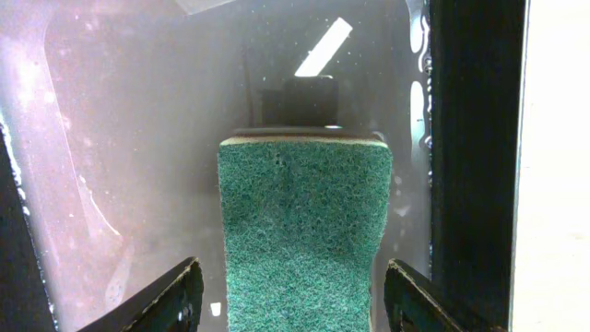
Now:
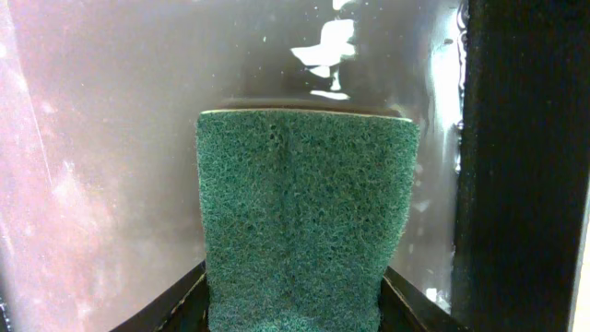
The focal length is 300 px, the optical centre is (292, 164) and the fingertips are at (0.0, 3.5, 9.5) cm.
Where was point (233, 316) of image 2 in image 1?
[247, 306]
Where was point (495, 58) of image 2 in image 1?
[451, 92]
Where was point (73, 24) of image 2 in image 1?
[109, 74]
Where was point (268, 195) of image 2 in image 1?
[275, 208]
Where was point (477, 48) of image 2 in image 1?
[438, 83]
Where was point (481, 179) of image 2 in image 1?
[447, 188]
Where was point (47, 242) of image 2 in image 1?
[87, 253]
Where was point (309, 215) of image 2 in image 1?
[308, 223]
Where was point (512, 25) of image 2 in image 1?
[460, 68]
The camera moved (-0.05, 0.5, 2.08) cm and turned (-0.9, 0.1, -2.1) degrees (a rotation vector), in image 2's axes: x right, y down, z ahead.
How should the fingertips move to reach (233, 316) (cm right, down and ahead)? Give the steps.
Match in image 1: (247, 306)
Lens distortion: small
Without the rotation = (247, 306) rotated by (0.9, -0.1, 2.1) degrees = (242, 299)
Parallax in y = 299 − 316 = -17 px
Pixels from centre = 299 − 164 = 135 px
Depth = (focal length × move down − pixels from centre × move ahead) ÷ parallax = (300 × 0.5 − 135 × 2.08) ÷ (-17) = (150 − 280.8) ÷ (-17) = -130.8 ÷ (-17) = 7.7 cm
Right of the camera = (x − centre x) × depth ÷ focal length = (233 − 292) × 7.7 ÷ 300 = -1.5 cm
Down from the camera = (y − centre y) × depth ÷ focal length = (316 − 164) × 7.7 ÷ 300 = 3.9 cm
Offset = (right, down, depth) − fingertips = (-1.5, 3.9, 7.7) − (0.0, 3.5, 9.5) = (-1.5, 0.4, -1.8) cm
Between the fingers? yes
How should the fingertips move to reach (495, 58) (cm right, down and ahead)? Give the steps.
Match in image 1: (451, 92)
Lens distortion: small
Without the rotation = (451, 92) rotated by (0.9, -0.1, 2.1) degrees = (454, 93)
Parallax in x = 454 − 495 = -41 px
Pixels from centre = 454 − 292 = 162 px
Depth = (focal length × move right − pixels from centre × move ahead) ÷ parallax = (300 × (-0.05) − 162 × 2.08) ÷ (-41) = (-15 − 336.96) ÷ (-41) = -351.96 ÷ (-41) = 8.6 cm
Right of the camera = (x − centre x) × depth ÷ focal length = (495 − 292) × 8.6 ÷ 300 = 5.8 cm
Down from the camera = (y − centre y) × depth ÷ focal length = (58 − 164) × 8.6 ÷ 300 = -3.0 cm
Offset = (right, down, depth) − fingertips = (5.8, -3.0, 8.6) − (0.0, 3.5, 9.5) = (5.8, -6.5, -0.9) cm
Between the fingers? no
